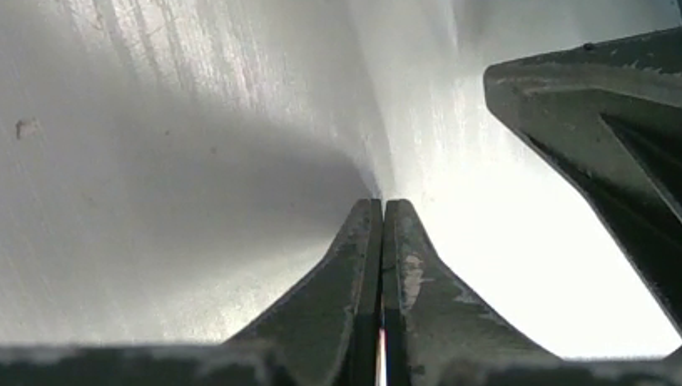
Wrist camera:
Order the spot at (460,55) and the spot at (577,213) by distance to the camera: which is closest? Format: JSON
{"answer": "spot at (460,55)"}
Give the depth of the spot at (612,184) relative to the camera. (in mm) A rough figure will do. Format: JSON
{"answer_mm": 124}
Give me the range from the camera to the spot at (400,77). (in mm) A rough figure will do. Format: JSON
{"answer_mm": 143}
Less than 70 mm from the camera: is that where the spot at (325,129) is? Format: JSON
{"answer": false}
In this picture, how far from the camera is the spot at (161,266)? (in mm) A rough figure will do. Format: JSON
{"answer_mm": 132}
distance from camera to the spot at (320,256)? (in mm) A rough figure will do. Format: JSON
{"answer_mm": 149}
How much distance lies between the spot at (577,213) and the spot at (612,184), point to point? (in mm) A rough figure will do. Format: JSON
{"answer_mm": 67}
